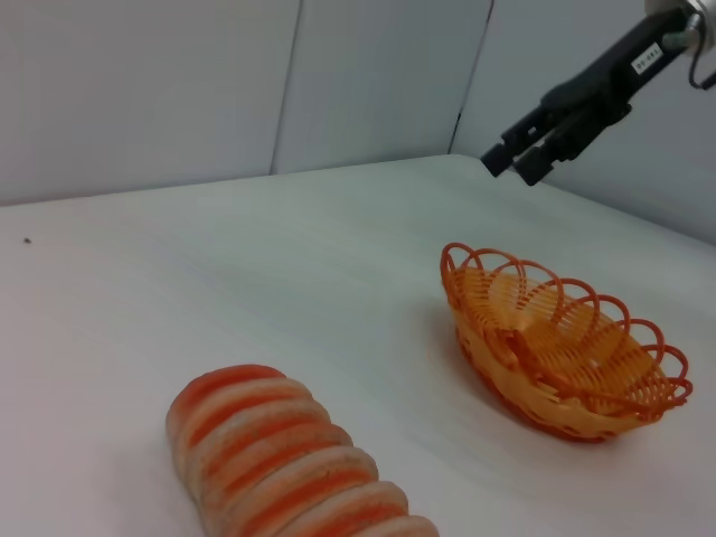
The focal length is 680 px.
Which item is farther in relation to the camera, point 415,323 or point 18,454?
point 415,323

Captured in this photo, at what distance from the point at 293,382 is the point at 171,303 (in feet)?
0.485

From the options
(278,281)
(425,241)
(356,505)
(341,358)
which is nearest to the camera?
(356,505)

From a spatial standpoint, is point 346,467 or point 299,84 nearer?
point 346,467

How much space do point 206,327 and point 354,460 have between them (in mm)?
165

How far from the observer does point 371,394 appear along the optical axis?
35.4 centimetres

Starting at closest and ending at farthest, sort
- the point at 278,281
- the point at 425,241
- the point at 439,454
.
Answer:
the point at 439,454, the point at 278,281, the point at 425,241

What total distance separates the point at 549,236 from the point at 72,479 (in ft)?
1.759

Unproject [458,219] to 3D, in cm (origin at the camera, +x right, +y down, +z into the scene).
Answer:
(10.5, -5.1, 66.8)

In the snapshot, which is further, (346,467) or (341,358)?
(341,358)

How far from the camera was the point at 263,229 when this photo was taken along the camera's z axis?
529 mm

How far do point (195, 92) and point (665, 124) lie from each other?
21.64 inches

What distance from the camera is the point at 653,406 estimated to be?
0.347 metres

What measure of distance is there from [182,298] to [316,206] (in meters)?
0.230

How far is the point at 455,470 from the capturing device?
0.314m

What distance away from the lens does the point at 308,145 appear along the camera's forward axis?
27.27 inches

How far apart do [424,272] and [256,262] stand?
13.3cm

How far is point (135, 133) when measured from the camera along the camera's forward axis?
51.8 centimetres

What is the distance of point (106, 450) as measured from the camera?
0.899ft

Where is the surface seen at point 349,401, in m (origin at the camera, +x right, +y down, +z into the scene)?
(0.000, 0.066, 0.344)

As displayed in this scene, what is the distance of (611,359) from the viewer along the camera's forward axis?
41.8cm

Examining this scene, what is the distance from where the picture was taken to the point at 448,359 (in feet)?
1.334

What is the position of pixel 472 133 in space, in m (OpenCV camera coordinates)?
(0.168, -0.190, 0.939)
